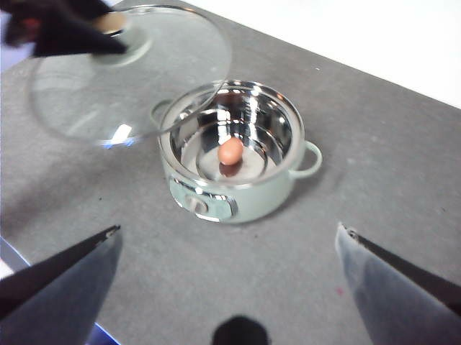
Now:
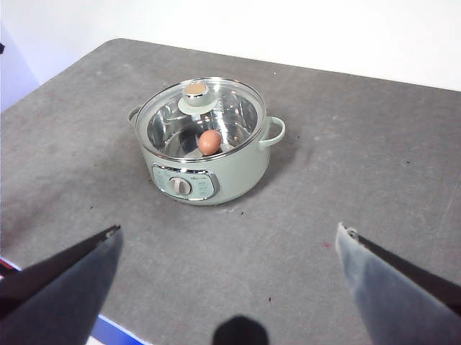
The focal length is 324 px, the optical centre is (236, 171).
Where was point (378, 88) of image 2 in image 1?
[428, 109]
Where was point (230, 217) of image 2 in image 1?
[242, 238]
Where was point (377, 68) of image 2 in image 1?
[432, 86]
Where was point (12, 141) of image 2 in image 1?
[26, 102]
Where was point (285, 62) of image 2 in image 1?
[330, 56]
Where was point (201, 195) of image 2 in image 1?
[216, 216]
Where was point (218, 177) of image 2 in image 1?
[238, 203]
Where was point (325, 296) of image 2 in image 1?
out of view
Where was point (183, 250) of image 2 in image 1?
[189, 268]
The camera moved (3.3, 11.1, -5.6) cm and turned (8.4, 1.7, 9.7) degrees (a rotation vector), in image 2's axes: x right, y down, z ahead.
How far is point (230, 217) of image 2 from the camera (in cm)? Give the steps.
Same point in image 1: (242, 238)
Lens distortion: small
Without the rotation = (242, 238) rotated by (-8.4, -1.7, -9.7) degrees = (248, 288)
Shift in y = 288 - 217 = 71 px
Pixels from centre = 288 - 171 = 117 px
Depth = (focal length * move down - pixels from centre * move ahead) / shift = (324 * 11.1 - 117 * (-5.6)) / 71 = (3596.4 - (-655.2)) / 71 = 4251.6 / 71 = 59.9 cm
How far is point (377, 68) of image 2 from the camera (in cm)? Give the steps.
Same point in image 1: (432, 86)
Lens distortion: small
Without the rotation = (432, 86) rotated by (-8.4, -1.7, -9.7) degrees = (401, 107)
Shift in y = 107 - 68 = 39 px
Pixels from centre = 107 - 171 = -64 px
Depth = (focal length * move down - pixels from centre * move ahead) / shift = (324 * 11.1 - (-64) * (-5.6)) / 39 = (3596.4 - 358.4) / 39 = 3238 / 39 = 83.0 cm
